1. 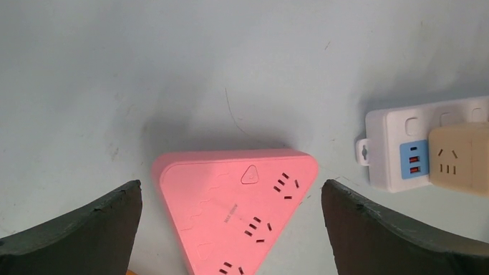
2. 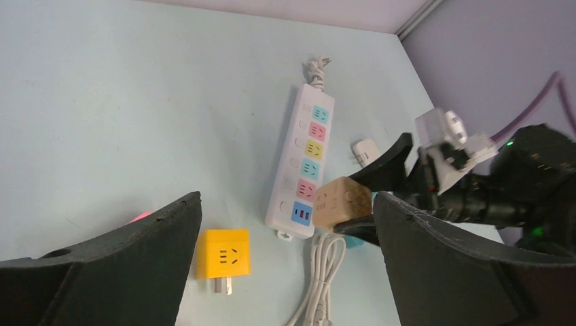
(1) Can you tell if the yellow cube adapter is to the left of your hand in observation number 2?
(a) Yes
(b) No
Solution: (a)
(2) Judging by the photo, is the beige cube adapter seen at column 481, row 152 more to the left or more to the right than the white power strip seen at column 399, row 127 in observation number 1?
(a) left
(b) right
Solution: (b)
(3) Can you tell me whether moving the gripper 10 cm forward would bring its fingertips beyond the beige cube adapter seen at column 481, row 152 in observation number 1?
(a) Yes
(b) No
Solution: (a)
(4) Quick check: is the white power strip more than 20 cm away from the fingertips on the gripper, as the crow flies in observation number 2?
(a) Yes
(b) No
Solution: (a)
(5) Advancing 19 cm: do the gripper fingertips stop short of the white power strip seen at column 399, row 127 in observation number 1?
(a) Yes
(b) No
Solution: (b)
